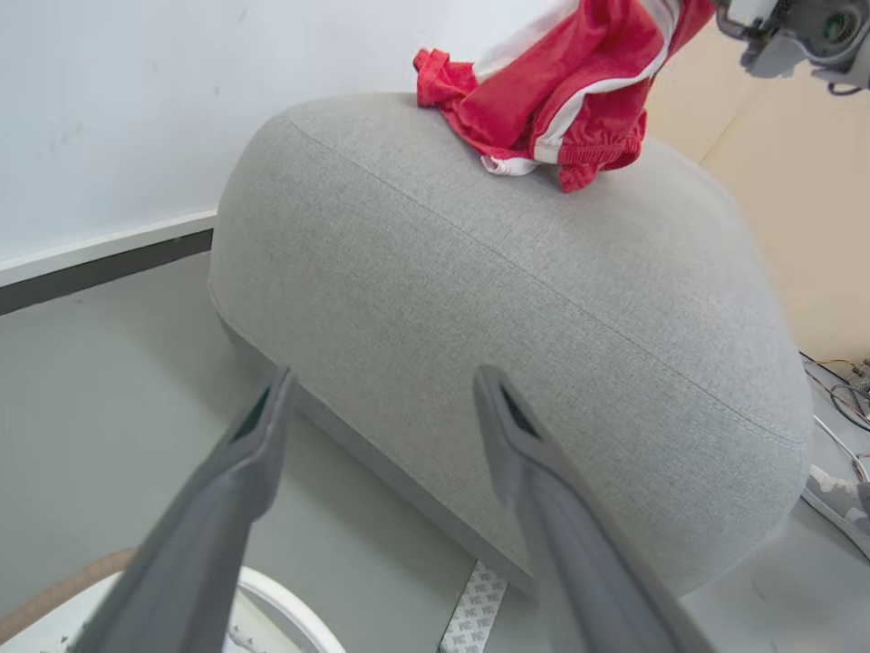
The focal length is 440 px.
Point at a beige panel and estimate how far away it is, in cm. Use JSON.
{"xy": [835, 227], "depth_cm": 115.0}
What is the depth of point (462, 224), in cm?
33.8
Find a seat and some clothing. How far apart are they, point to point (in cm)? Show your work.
Seat: at (500, 317), depth ≈ 32.4 cm
Clothing: at (564, 82), depth ≈ 33.6 cm
Difference across the image ≈ 19.2 cm
Depth difference = 33.6 - 32.4 = 1.2 cm
Straight-line distance = sqrt(difference across the image^2 + depth difference^2) = sqrt(19.2^2 + 1.2^2) = 19.2 cm
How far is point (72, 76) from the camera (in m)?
0.43
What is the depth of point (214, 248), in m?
0.45
